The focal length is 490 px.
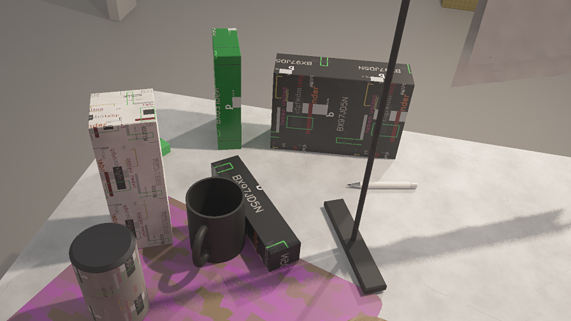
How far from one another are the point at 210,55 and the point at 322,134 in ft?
5.625

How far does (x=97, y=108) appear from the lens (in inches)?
21.46

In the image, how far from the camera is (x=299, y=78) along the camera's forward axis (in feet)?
2.435

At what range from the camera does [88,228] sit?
0.519 meters

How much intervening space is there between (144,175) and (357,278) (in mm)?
297

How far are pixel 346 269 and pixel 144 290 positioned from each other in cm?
25.9

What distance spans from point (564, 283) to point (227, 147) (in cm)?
53.2

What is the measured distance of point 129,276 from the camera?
0.512m

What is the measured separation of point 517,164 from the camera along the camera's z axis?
2.752 feet

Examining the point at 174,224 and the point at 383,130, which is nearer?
the point at 174,224

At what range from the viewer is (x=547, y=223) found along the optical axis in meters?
0.735

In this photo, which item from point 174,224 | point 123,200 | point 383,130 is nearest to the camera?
point 123,200

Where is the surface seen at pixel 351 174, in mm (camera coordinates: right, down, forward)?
(107, 22, 796)

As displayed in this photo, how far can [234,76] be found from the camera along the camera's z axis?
73.6cm

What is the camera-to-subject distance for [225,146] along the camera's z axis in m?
0.820

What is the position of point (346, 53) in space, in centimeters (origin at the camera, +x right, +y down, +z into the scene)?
(31.3, -54.6, 249.7)

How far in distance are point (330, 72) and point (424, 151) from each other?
0.233 metres

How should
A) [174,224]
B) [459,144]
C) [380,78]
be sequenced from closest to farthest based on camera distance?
1. [174,224]
2. [380,78]
3. [459,144]

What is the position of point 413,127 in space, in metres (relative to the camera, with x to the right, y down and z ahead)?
(0.530, -0.136, 2.035)

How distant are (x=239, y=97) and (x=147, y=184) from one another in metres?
0.235

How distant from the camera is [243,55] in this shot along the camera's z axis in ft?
7.950

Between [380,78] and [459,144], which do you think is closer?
[380,78]
